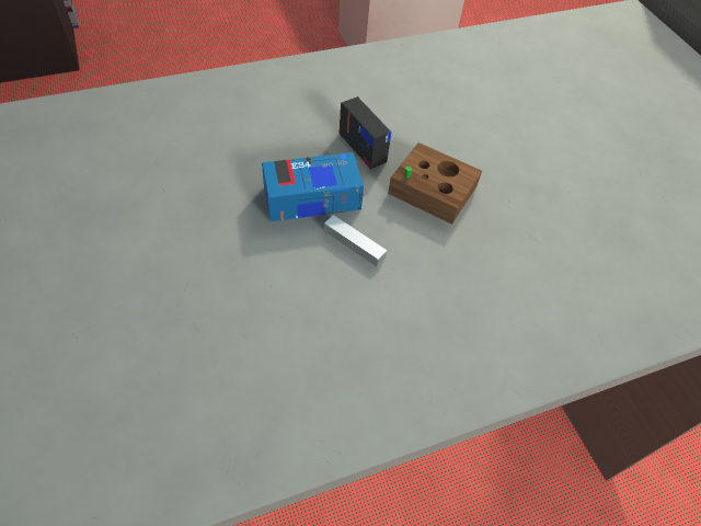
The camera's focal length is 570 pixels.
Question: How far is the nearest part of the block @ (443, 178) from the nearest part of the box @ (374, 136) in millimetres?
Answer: 24

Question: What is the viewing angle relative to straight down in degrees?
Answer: 35

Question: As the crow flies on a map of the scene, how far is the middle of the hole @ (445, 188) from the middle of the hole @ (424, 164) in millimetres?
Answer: 40

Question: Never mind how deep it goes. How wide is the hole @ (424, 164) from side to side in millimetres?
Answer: 13

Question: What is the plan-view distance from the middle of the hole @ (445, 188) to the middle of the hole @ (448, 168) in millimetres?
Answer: 30

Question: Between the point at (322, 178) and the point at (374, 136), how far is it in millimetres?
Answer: 80

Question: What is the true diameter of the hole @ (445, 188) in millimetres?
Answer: 17

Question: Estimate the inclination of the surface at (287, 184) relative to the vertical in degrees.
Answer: 90

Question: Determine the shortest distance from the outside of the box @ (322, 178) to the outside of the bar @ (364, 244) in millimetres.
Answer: 12

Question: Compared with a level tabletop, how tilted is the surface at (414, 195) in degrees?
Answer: 89

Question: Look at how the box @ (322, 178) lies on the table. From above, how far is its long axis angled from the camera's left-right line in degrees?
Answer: 13

